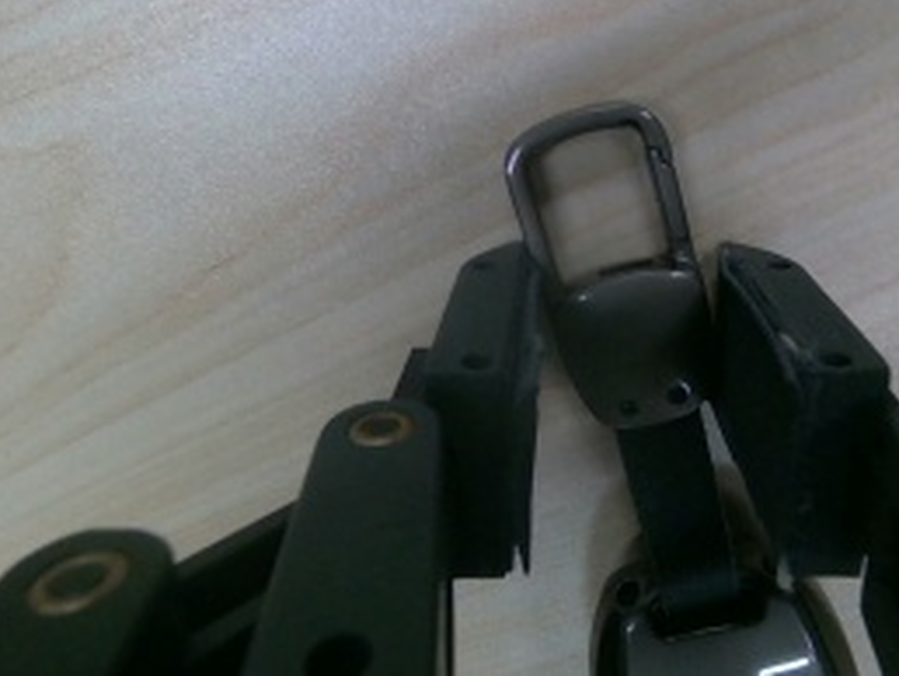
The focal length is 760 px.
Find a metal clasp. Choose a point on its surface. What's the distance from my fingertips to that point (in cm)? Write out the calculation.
Where the fingertips would meet: at (618, 308), depth ~ 11.4 cm
Metal clasp: at (628, 318), depth ~ 8.6 cm
Forward = object depth - fingertip depth = 8.6 - 11.4 = -2.8 cm
Right of the fingertips ~ -0.1 cm
Down from the fingertips ~ -0.1 cm
Straight-line distance = sqrt(forward**2 + right**2 + down**2) = sqrt((-2.8)**2 + (-0.1)**2 + (-0.1)**2) = 2.8 cm
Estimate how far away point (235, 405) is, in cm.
11.1
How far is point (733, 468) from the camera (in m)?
0.097
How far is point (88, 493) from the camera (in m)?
0.116
